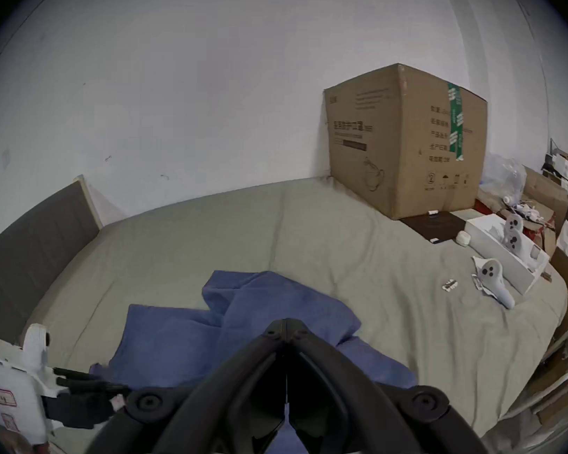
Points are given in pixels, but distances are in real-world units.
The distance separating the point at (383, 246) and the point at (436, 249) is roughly 0.159 m.
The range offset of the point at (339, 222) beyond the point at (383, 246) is 0.127 m.
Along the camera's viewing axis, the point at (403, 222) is 0.575 m out.
